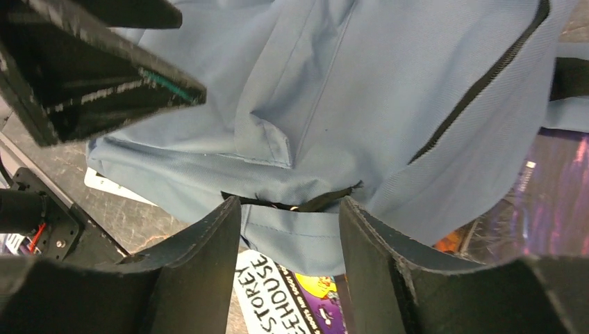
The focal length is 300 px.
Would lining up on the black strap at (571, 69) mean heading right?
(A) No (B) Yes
B
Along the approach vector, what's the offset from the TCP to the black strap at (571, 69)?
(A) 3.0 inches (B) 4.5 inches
B
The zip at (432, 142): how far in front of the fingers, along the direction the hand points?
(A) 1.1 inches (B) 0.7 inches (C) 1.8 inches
A
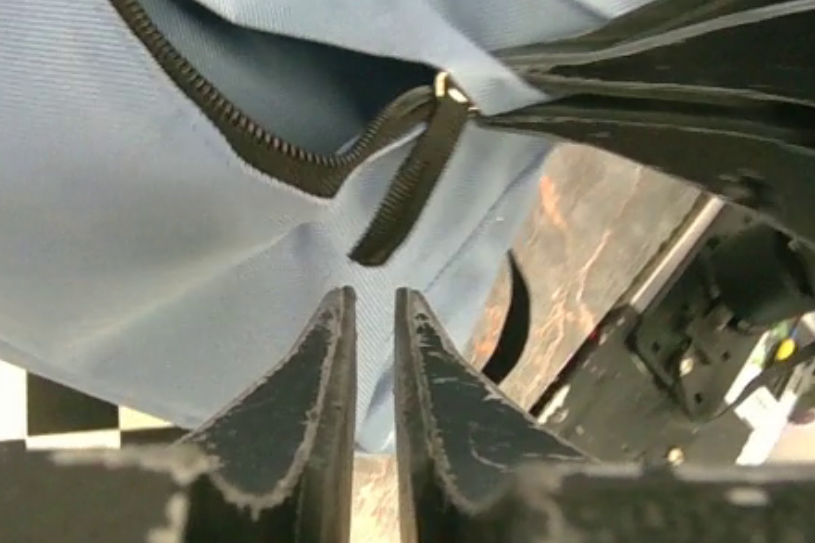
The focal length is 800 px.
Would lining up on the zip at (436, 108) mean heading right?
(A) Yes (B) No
A
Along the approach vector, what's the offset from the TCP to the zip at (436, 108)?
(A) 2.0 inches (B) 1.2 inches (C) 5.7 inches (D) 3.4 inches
A
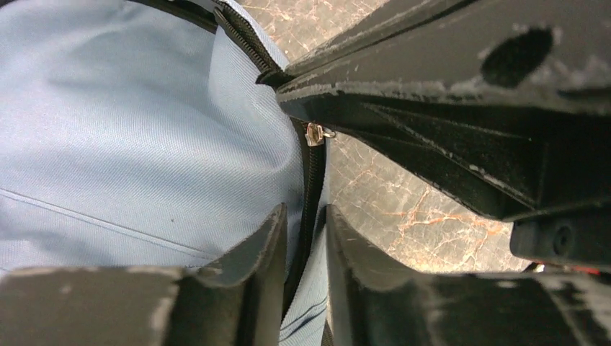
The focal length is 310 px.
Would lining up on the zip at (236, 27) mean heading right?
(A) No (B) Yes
A
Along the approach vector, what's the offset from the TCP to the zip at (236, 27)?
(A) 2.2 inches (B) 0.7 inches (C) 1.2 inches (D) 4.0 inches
A
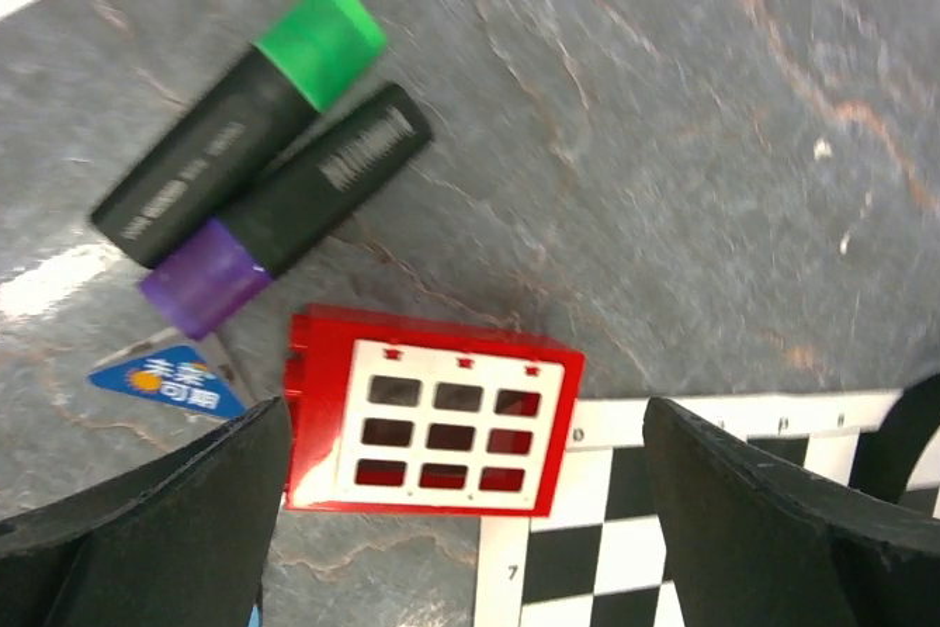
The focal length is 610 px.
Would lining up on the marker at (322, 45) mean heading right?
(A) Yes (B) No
B
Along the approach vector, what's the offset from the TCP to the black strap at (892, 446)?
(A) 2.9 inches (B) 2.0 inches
A
